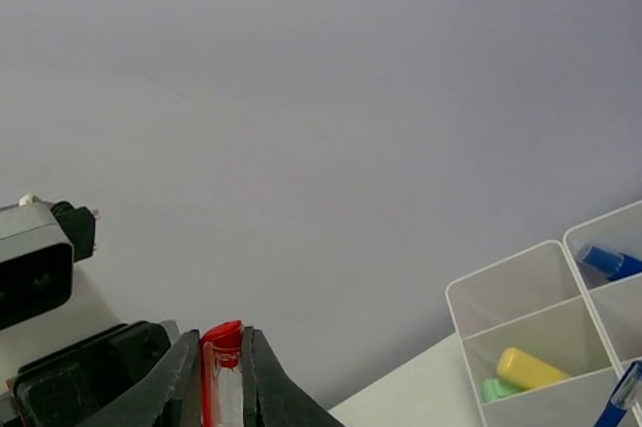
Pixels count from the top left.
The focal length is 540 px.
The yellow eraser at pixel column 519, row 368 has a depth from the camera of 37.8 centimetres.
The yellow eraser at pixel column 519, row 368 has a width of 2.3 centimetres.
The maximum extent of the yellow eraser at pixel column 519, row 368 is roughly 4.0 centimetres.
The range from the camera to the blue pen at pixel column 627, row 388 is 32.2 centimetres.
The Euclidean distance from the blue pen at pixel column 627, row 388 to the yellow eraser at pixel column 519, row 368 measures 6.8 centimetres.
